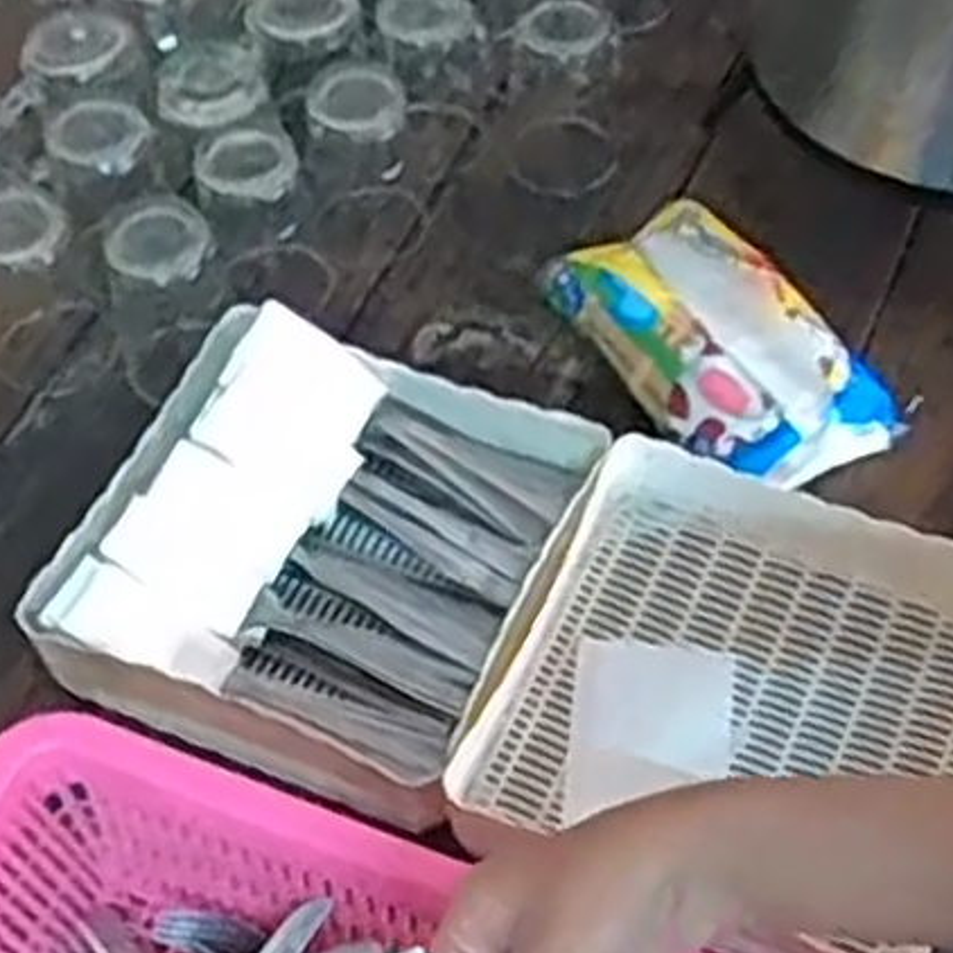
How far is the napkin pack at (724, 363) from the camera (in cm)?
79.8
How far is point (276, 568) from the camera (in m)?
0.694
